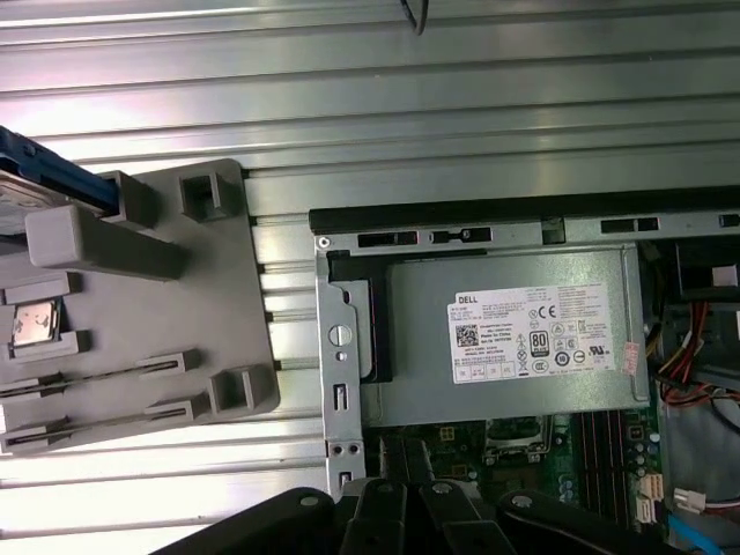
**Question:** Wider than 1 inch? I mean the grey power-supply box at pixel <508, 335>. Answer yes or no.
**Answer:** yes

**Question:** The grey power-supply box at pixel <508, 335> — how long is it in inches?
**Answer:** 5 inches

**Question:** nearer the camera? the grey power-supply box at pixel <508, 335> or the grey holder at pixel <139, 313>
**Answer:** the grey power-supply box

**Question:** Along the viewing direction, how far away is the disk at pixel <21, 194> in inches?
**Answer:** 10 inches

